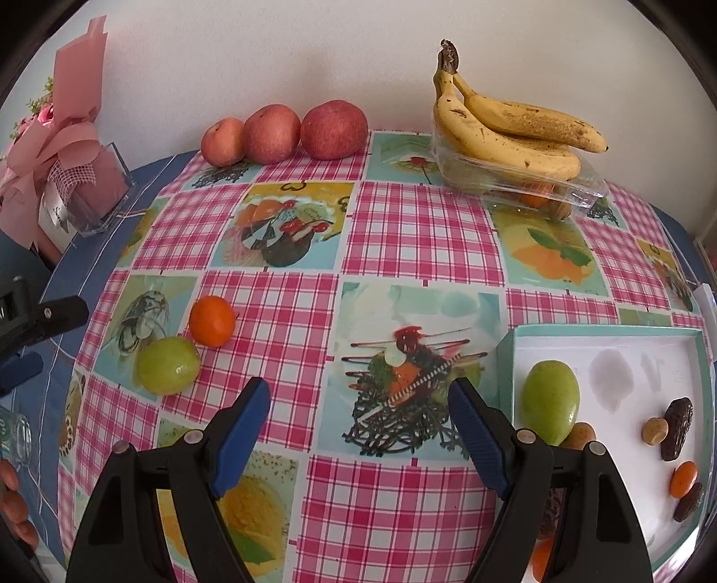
**What is the depth value of the point at column 316, row 523? I need it in mm. Number only.**
123

**Please compare the point at column 157, row 172 and the point at column 523, row 107 and say which is nearer to the camera.**
point at column 523, row 107

**In the actual world, the point at column 523, row 107 is how far from the point at column 157, row 172? I need it in mm. Number only.**
542

**Range to the point at column 369, row 365? I need it in mm. Number only.**
169

**Say the depth of the point at column 287, row 334. I need it in mm. Number only.**
182

**100 millimeters — is the point at column 189, row 180 closer than that to the camera? Reply YES or NO.**
NO

**what depth is the point at column 264, row 482 at
I need it in mm. Number only.**
136

